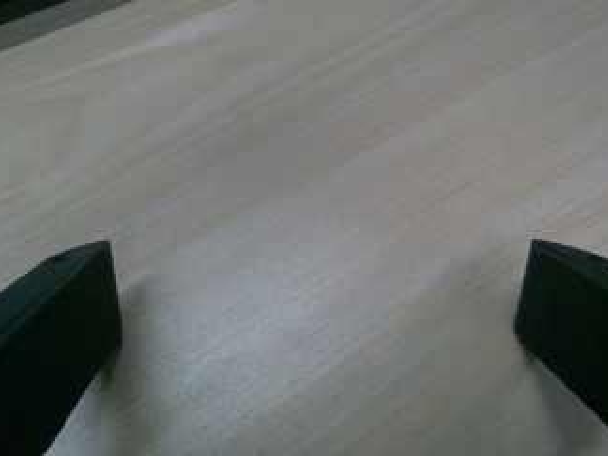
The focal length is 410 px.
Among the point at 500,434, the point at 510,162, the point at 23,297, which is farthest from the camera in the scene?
the point at 510,162

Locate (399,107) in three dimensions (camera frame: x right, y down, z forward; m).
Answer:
(0.039, -0.050, 0.172)

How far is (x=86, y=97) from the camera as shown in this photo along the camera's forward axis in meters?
0.17

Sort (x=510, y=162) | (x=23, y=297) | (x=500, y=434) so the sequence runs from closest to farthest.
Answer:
(x=23, y=297) < (x=500, y=434) < (x=510, y=162)

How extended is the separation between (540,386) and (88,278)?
0.412 ft

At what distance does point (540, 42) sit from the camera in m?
0.20

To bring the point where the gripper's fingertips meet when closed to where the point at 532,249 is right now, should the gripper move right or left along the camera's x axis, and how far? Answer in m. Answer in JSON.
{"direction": "right", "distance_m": 0.050}

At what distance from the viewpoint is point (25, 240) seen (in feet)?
0.45

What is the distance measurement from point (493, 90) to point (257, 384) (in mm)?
152

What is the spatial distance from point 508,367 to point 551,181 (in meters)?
0.07

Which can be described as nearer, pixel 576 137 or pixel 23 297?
pixel 23 297

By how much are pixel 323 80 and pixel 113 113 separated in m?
0.09

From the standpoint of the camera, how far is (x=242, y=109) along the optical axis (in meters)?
0.17

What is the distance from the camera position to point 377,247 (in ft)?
0.47

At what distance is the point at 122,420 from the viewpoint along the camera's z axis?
0.11 metres

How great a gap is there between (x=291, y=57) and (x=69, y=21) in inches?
4.33

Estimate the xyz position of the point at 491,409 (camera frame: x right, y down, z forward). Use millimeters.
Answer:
(53, 52, 120)

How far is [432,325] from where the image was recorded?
13.1 centimetres

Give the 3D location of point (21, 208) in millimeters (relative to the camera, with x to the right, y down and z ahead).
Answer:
(-103, -7, 143)

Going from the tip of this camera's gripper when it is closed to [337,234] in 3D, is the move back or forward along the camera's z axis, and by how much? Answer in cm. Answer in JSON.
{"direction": "forward", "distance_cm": 3.0}

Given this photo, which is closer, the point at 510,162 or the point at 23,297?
the point at 23,297

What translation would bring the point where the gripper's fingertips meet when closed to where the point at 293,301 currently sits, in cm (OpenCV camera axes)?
(-0.5, 1.6, 1.8)

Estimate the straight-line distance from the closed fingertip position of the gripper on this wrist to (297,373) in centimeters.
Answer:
3.7

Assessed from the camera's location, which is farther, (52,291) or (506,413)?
(506,413)

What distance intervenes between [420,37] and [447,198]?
3.45 inches

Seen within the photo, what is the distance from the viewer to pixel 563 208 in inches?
6.03

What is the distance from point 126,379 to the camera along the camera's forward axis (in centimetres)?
11.7
